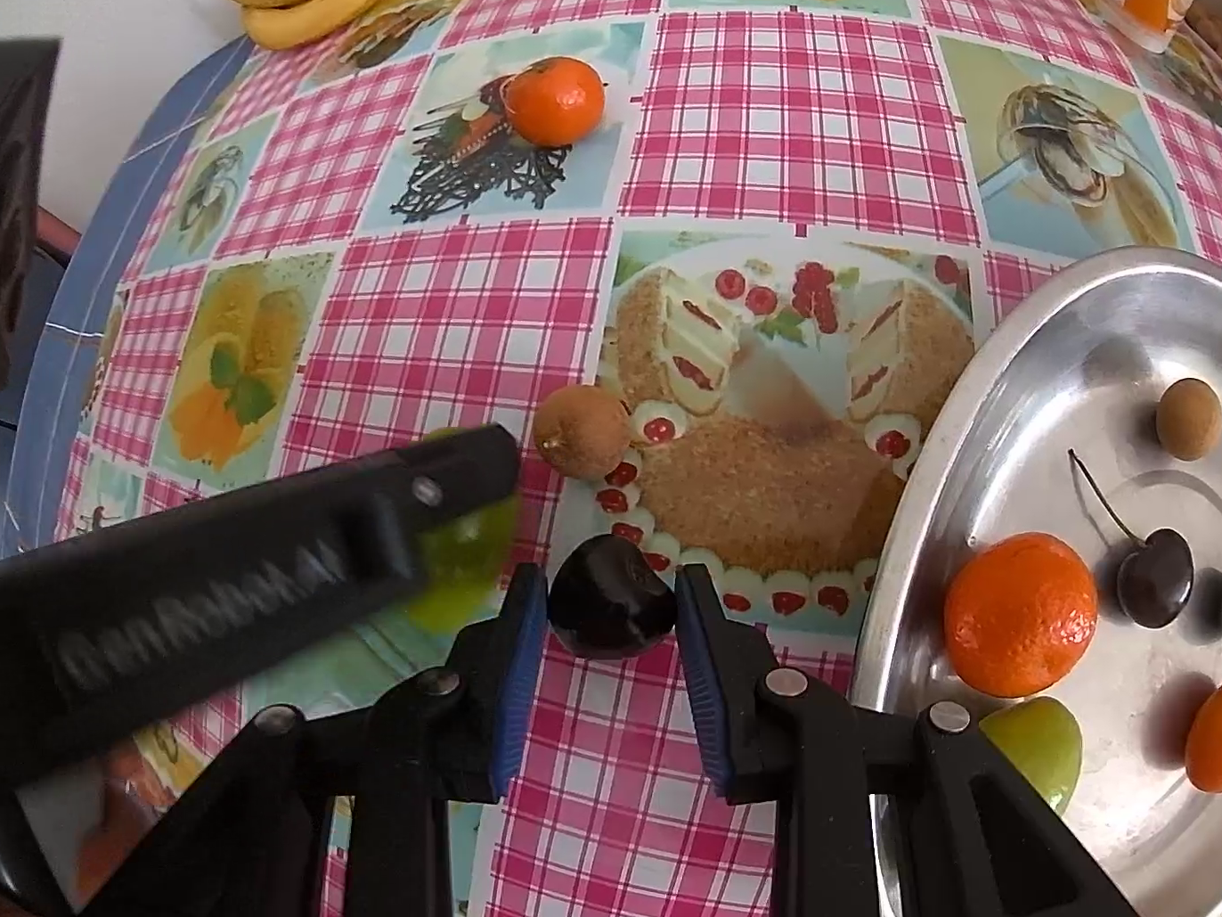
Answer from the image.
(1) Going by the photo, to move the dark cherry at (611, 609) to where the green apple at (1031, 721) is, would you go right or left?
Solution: right
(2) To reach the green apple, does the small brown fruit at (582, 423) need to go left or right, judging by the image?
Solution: right
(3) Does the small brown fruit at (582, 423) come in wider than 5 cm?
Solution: Nope
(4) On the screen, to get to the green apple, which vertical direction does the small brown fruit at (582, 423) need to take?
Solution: down
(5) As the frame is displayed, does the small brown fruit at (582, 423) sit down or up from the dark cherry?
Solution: up
